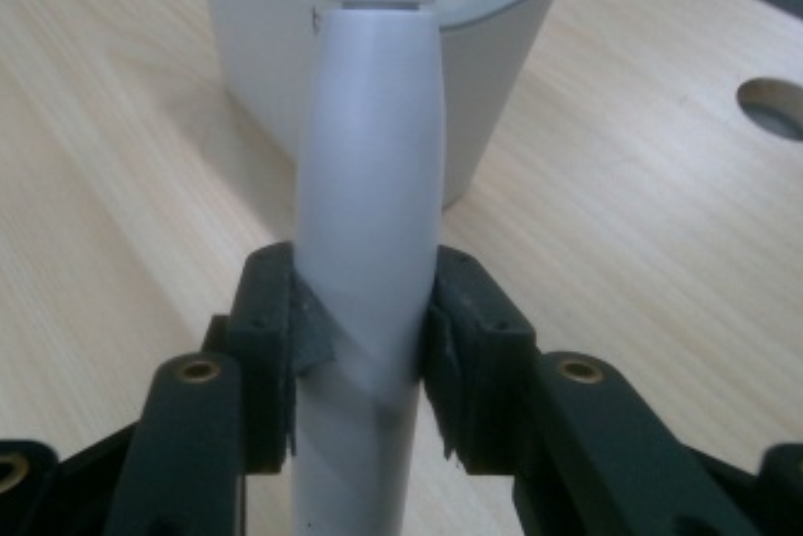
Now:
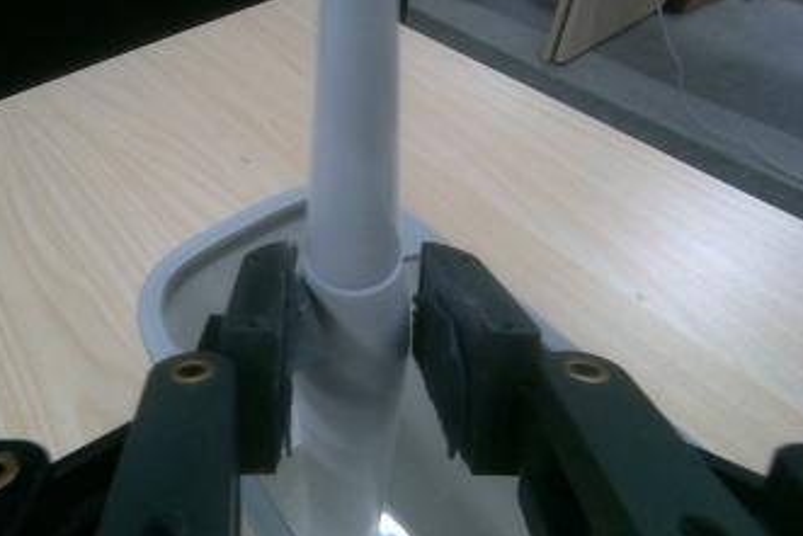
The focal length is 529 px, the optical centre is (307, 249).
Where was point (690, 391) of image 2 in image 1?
[565, 55]
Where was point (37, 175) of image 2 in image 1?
out of view
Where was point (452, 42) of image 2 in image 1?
out of view
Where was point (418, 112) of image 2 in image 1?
out of view
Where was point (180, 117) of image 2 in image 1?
out of view
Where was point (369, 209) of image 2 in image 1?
moved
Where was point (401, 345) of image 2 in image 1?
on the gripper
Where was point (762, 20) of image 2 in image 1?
out of view
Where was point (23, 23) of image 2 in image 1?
out of view
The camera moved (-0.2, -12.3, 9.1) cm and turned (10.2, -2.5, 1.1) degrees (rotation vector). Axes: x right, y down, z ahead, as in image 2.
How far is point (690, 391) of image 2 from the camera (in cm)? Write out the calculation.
Same point in image 1: (565, 55)
Lens distortion: small
With the camera's turn undone = (565, 55) rotated by (-10.2, 2.5, -1.1) degrees = (578, 148)
Disparity in y = 148 - 391 = -243 px
Pixels from centre = 148 - 249 = -101 px
Depth = (focal length × move down - pixels from centre × move ahead) / disparity = (529 × (-12.3) - (-101) × 9.1) / (-243) = (-6506.7 - (-919.1)) / (-243) = -5587.6 / (-243) = 23.0 cm
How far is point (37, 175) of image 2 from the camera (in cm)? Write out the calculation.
Same point in image 1: out of view, so can't triangulate
Depth ≈ 33.4 cm
